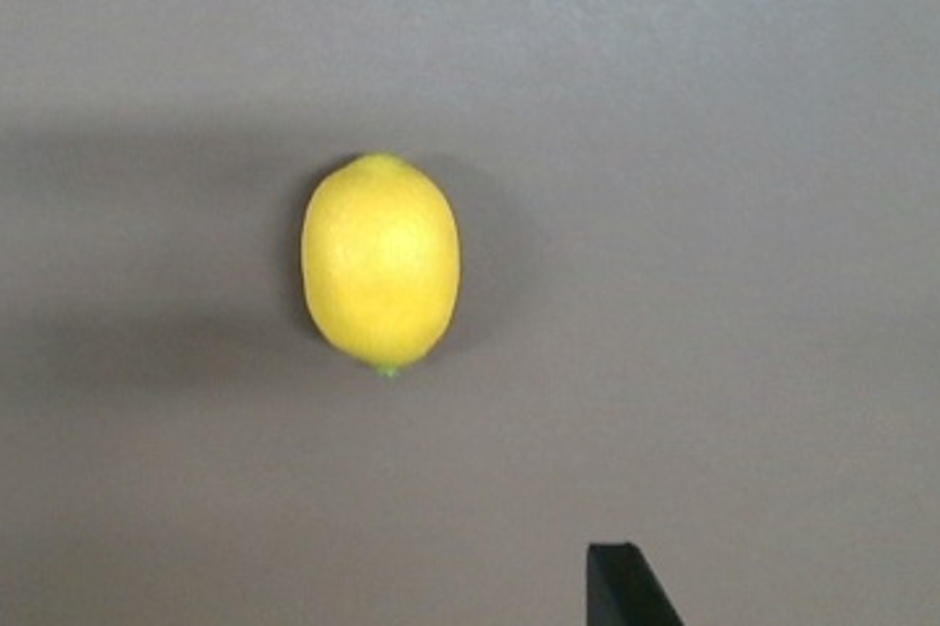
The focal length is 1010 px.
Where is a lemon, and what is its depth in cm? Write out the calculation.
Location: (380, 229)
Edge pixels: (380, 154), (380, 370)
Span in pixels = 370 − 154 = 216 px
True span ≈ 8.6 cm
Depth = focal length × true span / span in pixels = 1010 × 8.6 / 216 = 40.2 cm
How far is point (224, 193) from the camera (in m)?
0.44
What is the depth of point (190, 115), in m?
0.44
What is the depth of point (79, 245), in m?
0.45
